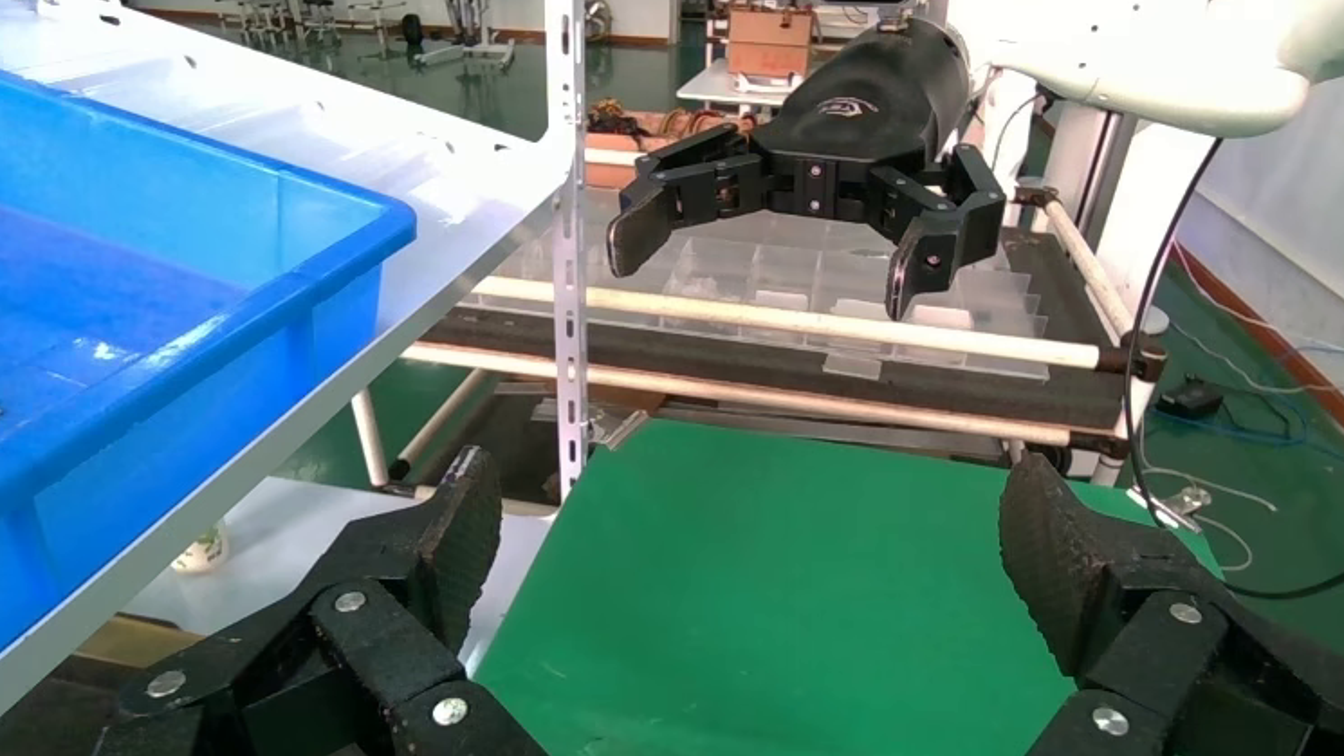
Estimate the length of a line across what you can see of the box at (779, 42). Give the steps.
Physical span ≈ 31.4 cm
Edges: (730, 41), (809, 44)
Span in pixels = √((809 − 730)² + (44 − 41)²) = 79 px
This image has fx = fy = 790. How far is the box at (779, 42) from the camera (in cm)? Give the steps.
Depth = focal length × physical span ÷ span in pixels = 790 × 31.4 ÷ 79 = 314.0 cm
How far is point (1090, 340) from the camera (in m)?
1.024
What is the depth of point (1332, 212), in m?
2.589
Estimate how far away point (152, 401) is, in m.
0.241
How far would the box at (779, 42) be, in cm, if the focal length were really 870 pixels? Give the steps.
Depth = focal length × physical span ÷ span in pixels = 870 × 31.4 ÷ 79 = 345.8 cm
